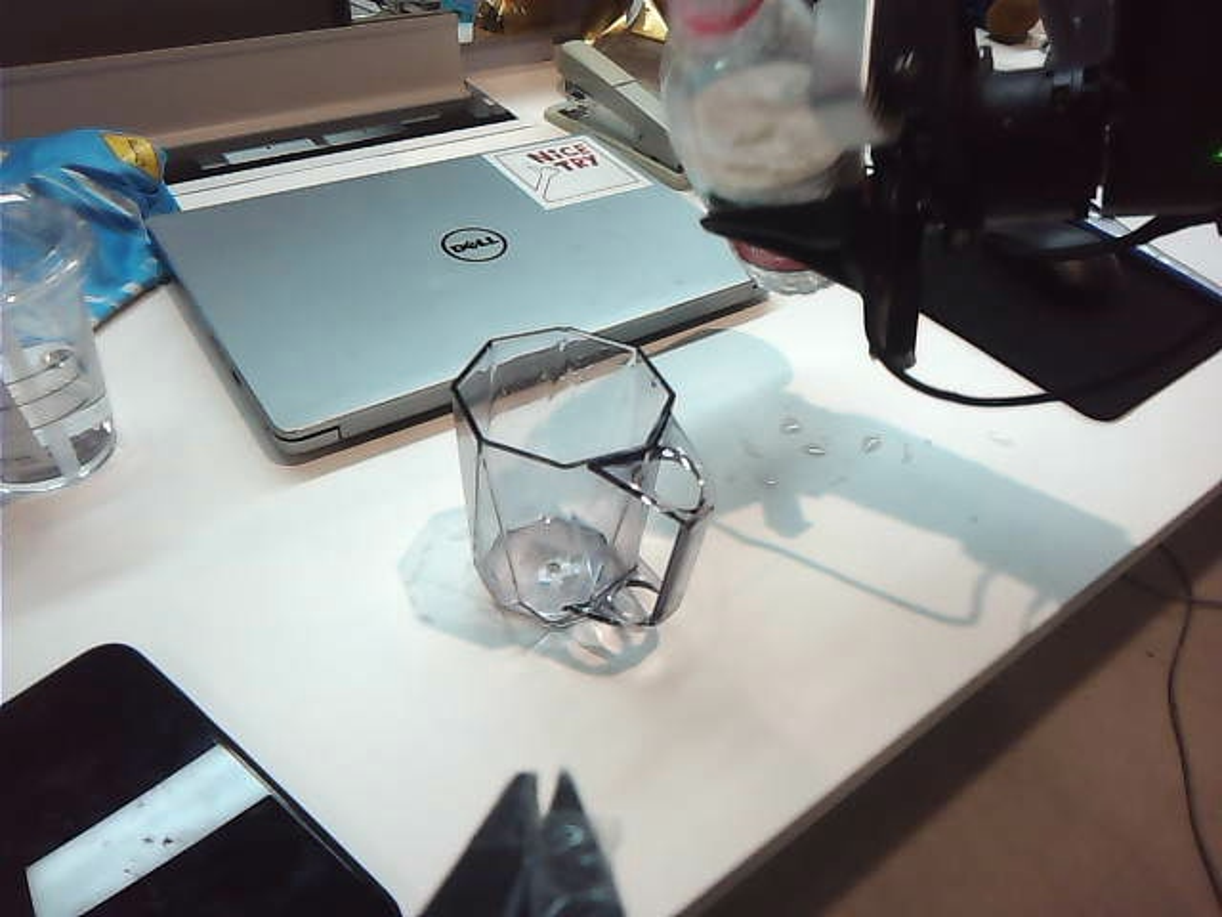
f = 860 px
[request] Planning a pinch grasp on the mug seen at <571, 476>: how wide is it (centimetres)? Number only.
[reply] 8.8
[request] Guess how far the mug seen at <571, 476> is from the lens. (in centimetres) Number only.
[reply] 29.3
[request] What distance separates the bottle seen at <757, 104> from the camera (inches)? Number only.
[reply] 12.2
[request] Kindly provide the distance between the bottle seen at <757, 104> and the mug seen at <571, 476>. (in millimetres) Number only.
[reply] 149
